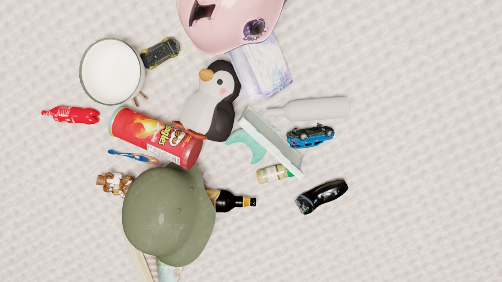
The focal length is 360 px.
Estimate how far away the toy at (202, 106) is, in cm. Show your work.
Edges: (232, 65), (193, 136)
Physical size parallel to the image plane ≈ 19.2 cm
Apparent size = √((232 − 193)² + (136 − 65)²) = 81 px
Distance from the camera = focal length × physical size ÷ apparent size = 360 × 19.2 ÷ 81 = 85.3 cm
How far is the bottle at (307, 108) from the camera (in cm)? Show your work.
Edges: (265, 113), (349, 106)
Physical size parallel to the image plane ≈ 20.6 cm
Apparent size = √((349 − 265)² + (113 − 106)²) = 84 px
Distance from the camera = focal length × physical size ÷ apparent size = 360 × 20.6 ÷ 84 = 88.3 cm
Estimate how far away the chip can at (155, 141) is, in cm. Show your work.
Edges: (110, 117), (198, 157)
Physical size parallel to the image plane ≈ 23.4 cm
Apparent size = √((198 − 110)² + (157 − 117)²) = 97 px
Distance from the camera = focal length × physical size ÷ apparent size = 360 × 23.4 ÷ 97 = 86.8 cm
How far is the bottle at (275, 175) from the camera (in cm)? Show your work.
Edges: (258, 182), (292, 173)
Physical size parallel to the image plane ≈ 9.1 cm
Apparent size = √((292 − 258)² + (182 − 173)²) = 35 px
Distance from the camera = focal length × physical size ÷ apparent size = 360 × 9.1 ÷ 35 = 93.6 cm
